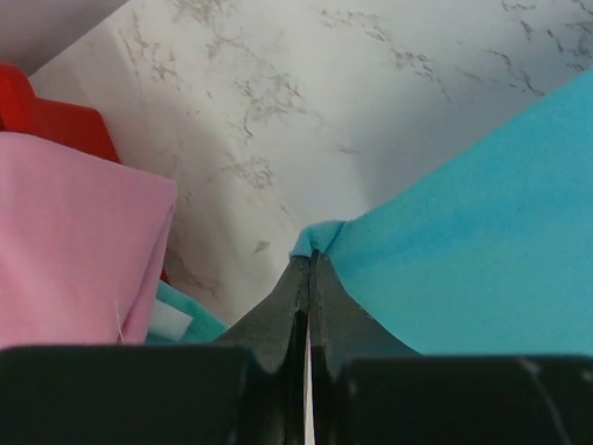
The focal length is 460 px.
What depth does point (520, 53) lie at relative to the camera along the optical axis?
0.210m

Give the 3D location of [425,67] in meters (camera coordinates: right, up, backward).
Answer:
(0.065, 0.079, -0.226)

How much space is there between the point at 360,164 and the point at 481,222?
79mm

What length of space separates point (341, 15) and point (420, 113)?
2.64 inches

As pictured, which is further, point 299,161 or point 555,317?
point 299,161

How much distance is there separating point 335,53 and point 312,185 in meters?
0.072

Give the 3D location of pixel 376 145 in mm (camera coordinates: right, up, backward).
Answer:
(43, 41, -241)

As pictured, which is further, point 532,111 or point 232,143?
point 232,143

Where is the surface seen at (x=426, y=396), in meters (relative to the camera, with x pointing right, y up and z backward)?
(0.009, -0.012, -0.031)

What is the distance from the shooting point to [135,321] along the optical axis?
0.674ft

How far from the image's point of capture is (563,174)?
18.0cm

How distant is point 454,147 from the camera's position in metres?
0.227

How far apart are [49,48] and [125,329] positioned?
0.207 metres

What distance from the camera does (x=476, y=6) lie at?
0.701 ft

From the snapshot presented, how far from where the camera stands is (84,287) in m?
0.201

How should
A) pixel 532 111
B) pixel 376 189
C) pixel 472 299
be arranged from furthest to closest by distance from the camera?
pixel 376 189 > pixel 472 299 > pixel 532 111

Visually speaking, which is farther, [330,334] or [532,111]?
[532,111]

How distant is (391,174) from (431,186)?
0.064 metres

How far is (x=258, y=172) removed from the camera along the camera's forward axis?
0.875 ft

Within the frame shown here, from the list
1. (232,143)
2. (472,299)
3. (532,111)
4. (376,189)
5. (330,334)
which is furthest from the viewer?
(232,143)

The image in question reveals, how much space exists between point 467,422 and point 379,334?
5.5 cm

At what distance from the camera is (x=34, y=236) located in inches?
8.03

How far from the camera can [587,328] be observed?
208 mm
